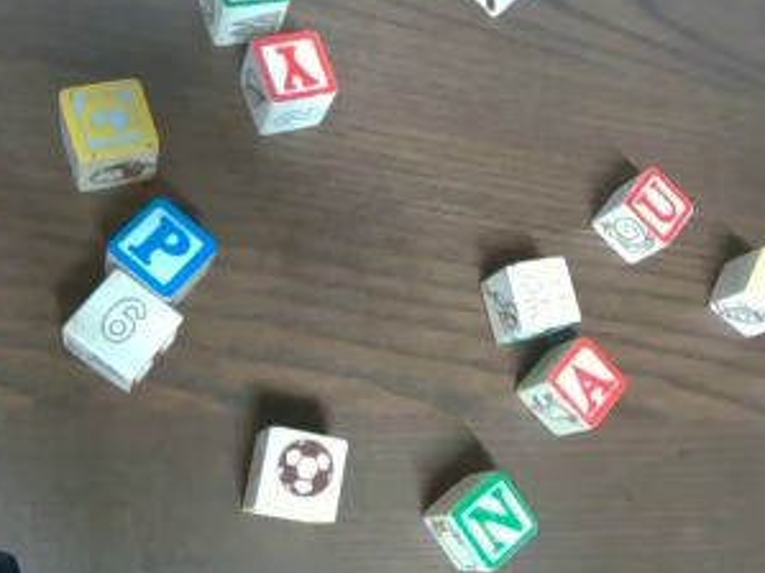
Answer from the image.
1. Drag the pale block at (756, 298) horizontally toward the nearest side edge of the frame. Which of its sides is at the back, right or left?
Left
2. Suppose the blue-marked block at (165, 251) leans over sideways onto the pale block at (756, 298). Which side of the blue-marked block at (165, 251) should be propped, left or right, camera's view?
Right
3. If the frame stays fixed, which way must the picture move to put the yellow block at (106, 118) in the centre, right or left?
Right
